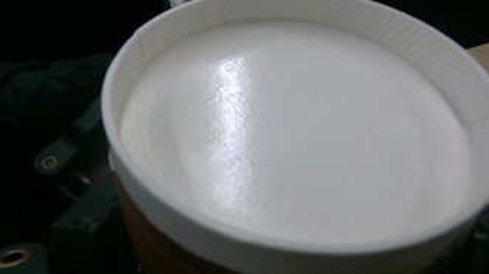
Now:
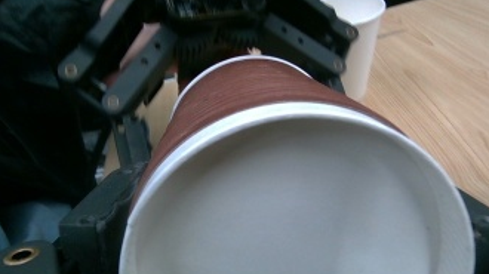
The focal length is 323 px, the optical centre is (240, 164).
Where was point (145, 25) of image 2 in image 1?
hidden
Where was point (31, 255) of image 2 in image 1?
on the gripper
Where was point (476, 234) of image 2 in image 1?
on the gripper
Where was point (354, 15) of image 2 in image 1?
hidden
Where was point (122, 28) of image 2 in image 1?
moved
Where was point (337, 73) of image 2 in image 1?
hidden
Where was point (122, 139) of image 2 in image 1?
moved
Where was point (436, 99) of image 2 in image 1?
hidden
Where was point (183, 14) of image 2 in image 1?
moved
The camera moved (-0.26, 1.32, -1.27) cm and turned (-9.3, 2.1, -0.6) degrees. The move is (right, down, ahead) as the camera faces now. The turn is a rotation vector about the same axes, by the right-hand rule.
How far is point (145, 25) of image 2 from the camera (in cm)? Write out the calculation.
In image 1: hidden, so can't triangulate
Depth ≈ 16.4 cm
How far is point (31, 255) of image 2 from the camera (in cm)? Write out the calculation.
In image 1: it moves with the camera, so can't triangulate
Depth ≈ 6.4 cm
